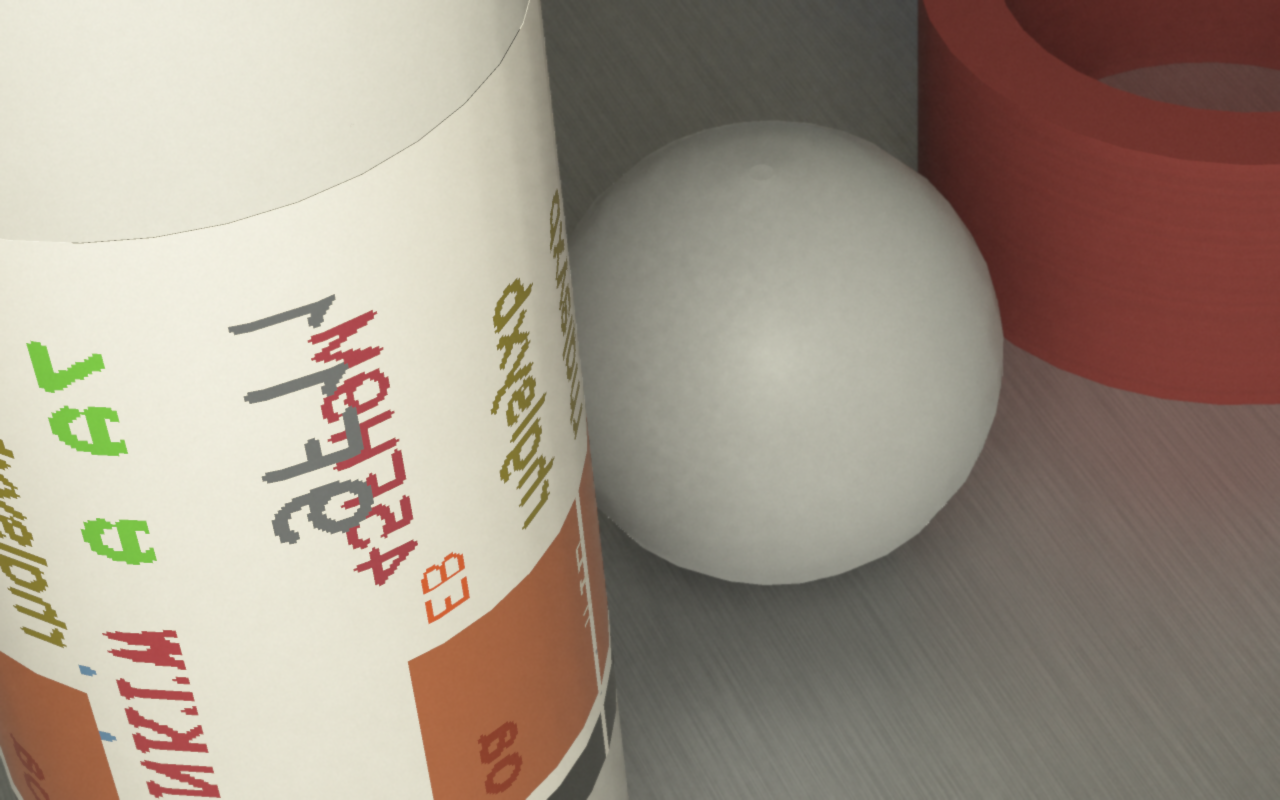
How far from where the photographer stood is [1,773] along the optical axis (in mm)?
406

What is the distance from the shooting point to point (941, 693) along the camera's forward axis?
1.329 ft

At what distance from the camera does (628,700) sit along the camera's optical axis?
0.408m

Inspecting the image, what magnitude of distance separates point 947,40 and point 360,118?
19.7 centimetres

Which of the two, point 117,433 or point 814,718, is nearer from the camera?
point 117,433

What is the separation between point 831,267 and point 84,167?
0.150 metres

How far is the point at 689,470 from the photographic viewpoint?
383mm

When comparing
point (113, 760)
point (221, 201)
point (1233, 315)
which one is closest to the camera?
point (221, 201)

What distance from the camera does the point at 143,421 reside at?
0.886 ft

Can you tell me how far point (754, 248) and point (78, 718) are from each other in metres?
0.119

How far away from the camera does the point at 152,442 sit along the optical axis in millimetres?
272

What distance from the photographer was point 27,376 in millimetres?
268

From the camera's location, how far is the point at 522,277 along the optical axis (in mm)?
287

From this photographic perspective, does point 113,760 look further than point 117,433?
Yes

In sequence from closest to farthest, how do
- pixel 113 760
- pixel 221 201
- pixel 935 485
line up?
pixel 221 201
pixel 113 760
pixel 935 485

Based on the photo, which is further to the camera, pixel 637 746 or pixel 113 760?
pixel 637 746

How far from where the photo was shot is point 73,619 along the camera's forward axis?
0.293 m

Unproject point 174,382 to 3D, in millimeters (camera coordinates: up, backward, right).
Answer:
(2, -267, -44)

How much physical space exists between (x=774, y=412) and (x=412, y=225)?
11.9 centimetres

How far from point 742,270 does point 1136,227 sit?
0.076m

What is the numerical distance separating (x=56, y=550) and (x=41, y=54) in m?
0.064

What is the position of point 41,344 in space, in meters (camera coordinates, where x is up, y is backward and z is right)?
(0.005, -0.264, -0.056)

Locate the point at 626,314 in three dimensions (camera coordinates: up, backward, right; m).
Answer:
(0.012, -0.384, -0.002)
